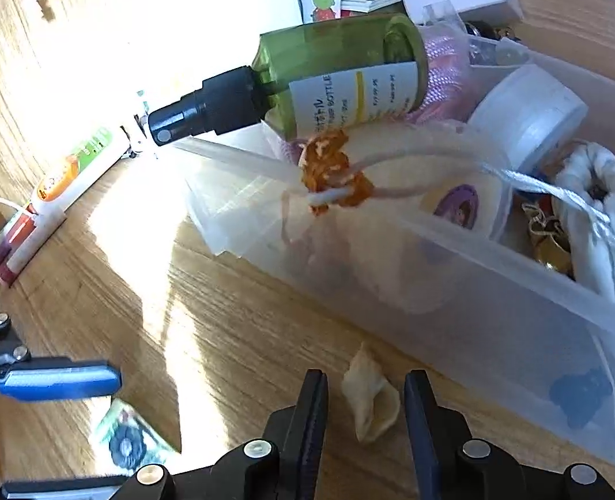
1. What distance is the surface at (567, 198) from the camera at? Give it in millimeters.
About 84 mm.
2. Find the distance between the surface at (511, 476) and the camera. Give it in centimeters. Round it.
About 6 cm.
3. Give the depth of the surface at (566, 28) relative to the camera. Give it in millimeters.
About 187 mm.
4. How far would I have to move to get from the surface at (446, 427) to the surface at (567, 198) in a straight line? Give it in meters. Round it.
About 0.08 m.
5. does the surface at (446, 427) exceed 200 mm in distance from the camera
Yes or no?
No.
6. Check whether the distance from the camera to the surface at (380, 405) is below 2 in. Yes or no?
No.
